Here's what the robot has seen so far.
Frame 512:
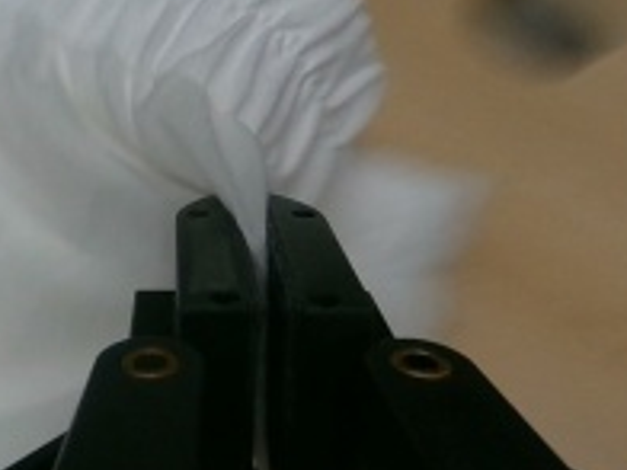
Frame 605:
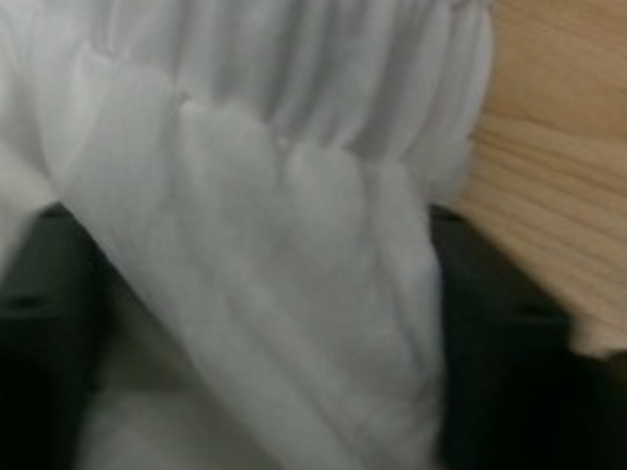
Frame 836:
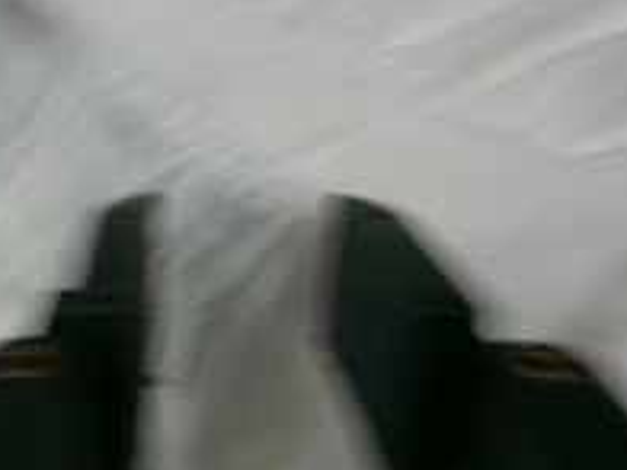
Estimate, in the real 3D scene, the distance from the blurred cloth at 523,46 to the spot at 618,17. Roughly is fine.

0.04 meters.

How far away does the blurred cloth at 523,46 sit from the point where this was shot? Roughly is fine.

0.28 meters.

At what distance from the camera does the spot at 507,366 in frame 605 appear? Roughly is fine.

0.08 meters.

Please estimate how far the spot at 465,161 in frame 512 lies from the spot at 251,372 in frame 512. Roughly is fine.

0.15 meters.

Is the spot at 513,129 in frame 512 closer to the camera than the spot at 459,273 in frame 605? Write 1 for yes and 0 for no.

0

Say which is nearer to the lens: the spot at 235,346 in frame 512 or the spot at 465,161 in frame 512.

The spot at 235,346 in frame 512.

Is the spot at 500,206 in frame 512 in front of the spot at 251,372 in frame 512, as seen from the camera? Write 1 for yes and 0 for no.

0

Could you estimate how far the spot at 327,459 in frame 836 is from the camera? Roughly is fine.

0.17 meters.

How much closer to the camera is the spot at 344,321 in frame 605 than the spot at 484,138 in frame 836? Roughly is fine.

0.16 meters.

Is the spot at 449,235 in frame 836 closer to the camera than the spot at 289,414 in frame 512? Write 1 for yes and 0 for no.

0

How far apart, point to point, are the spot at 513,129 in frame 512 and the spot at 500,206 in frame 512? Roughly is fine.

0.03 meters.

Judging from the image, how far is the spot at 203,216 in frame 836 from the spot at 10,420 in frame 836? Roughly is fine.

0.16 meters.

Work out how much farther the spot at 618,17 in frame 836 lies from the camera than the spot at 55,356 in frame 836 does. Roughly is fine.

0.22 meters.

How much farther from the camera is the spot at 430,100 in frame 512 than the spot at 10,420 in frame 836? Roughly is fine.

0.16 meters.

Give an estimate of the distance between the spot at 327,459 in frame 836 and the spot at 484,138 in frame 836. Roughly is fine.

0.13 meters.

